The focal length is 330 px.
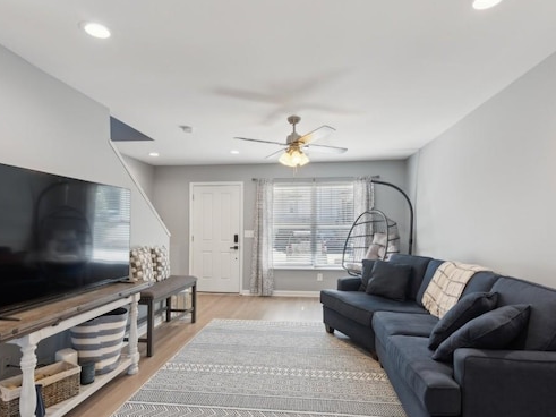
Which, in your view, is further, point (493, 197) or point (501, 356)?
point (493, 197)

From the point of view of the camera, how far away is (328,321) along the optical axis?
12.9 ft

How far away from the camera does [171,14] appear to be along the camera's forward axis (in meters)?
1.89

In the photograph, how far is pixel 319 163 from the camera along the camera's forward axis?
610cm

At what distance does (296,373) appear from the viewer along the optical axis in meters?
2.92

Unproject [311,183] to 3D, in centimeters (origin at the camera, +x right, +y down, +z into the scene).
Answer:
(62, -46, 614)

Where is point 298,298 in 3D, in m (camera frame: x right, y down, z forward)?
(0.36, 1.61, 5.91)

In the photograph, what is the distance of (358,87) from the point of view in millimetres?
2860

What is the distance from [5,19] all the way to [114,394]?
264 centimetres

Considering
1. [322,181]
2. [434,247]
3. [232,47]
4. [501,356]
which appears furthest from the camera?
[322,181]

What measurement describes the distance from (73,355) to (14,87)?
197 centimetres

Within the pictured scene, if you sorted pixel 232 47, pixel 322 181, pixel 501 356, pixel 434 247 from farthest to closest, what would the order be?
pixel 322 181 > pixel 434 247 > pixel 232 47 > pixel 501 356

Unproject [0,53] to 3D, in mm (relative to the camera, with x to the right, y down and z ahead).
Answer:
(-1875, -1042, 2266)

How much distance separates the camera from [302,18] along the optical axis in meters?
1.93

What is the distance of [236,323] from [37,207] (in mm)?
2869

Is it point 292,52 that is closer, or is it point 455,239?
point 292,52

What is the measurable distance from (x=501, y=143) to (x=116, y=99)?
3494mm

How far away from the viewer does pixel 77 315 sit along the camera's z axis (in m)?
2.20

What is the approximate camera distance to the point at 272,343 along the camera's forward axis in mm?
3635

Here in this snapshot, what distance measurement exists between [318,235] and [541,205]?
391cm

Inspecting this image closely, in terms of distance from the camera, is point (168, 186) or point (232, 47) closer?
point (232, 47)

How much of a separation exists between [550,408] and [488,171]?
2.11 meters

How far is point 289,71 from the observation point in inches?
101
